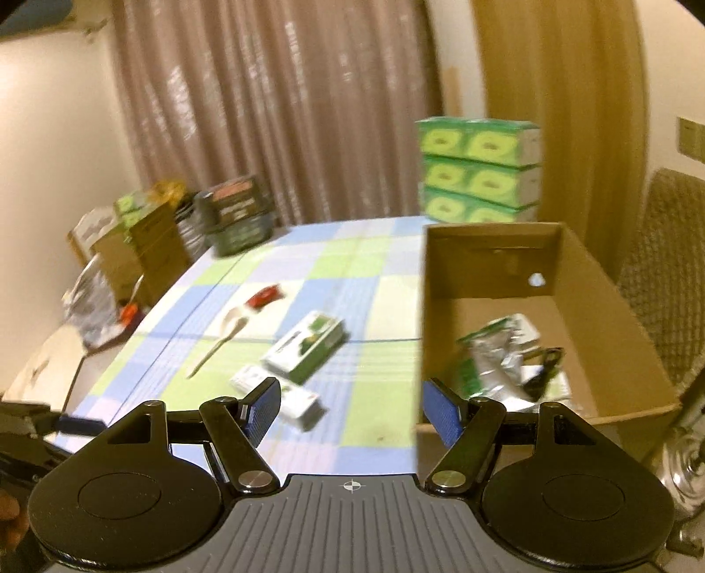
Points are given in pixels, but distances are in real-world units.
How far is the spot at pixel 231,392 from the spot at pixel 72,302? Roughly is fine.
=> approximately 41 in
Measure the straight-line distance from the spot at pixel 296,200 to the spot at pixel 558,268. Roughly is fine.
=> approximately 57 in
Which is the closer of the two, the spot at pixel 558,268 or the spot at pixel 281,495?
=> the spot at pixel 281,495
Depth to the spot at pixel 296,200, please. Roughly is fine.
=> approximately 65 in
